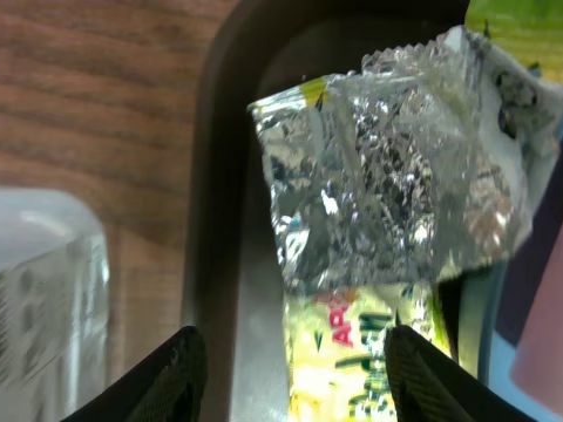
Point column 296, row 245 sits 10.6cm from the camera.
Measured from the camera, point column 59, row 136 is 12.7cm away.
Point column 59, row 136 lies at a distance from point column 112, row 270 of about 4.8cm.
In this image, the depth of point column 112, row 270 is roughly 13.0cm.
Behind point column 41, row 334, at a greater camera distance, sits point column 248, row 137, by 3.7cm.
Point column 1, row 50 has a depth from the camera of 12.6cm.
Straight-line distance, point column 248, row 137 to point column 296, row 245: 4.2cm.
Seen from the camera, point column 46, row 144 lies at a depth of 12.7cm.
